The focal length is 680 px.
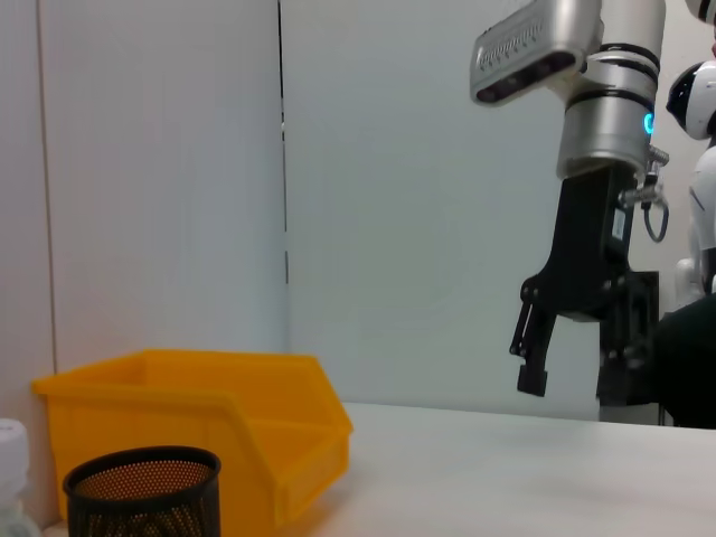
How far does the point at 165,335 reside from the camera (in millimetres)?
689

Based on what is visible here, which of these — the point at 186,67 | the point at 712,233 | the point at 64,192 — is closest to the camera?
the point at 64,192

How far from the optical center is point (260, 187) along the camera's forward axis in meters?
0.860

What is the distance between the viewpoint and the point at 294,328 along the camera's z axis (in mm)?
931

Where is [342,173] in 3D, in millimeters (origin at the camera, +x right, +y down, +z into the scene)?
(-10, -128, 886)

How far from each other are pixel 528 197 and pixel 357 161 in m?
0.220

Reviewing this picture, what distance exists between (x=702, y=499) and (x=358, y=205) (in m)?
0.503

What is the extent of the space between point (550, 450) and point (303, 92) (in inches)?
20.90

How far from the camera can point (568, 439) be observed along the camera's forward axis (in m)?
0.736

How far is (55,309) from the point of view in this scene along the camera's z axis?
0.559 metres

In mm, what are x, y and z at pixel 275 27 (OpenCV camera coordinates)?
(-96, -317, 889)

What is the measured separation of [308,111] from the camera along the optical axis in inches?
35.18

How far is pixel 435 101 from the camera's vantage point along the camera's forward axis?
83.7 cm

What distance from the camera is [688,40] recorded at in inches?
97.18

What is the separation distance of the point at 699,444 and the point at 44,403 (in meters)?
0.629

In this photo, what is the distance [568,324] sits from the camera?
2.663ft

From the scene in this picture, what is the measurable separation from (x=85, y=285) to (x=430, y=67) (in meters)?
0.485

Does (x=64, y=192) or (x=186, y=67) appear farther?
(x=186, y=67)

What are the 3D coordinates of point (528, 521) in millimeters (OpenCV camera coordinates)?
(139, 196, 537)

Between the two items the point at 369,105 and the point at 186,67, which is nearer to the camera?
the point at 186,67

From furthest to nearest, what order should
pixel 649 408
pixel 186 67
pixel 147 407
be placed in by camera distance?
pixel 649 408 > pixel 186 67 > pixel 147 407

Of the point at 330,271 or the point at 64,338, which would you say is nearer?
the point at 64,338

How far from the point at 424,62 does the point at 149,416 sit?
55.1cm
